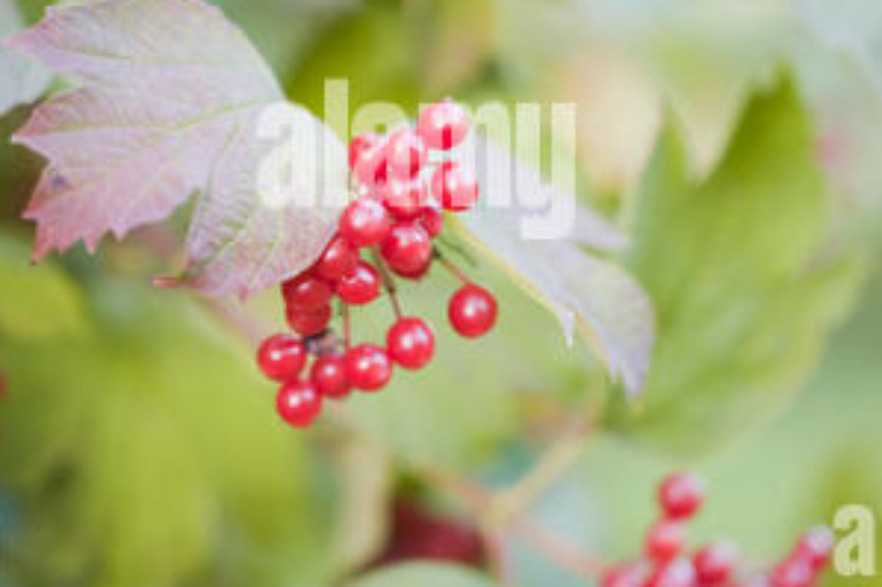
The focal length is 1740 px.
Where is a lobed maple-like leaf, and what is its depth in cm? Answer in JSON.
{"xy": [175, 140], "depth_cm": 29.4}
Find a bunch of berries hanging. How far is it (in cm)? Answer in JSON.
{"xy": [376, 266], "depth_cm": 32.9}
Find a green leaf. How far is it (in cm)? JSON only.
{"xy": [735, 278], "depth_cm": 41.0}
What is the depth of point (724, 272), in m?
0.411
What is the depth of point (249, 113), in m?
0.301
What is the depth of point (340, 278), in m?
0.307
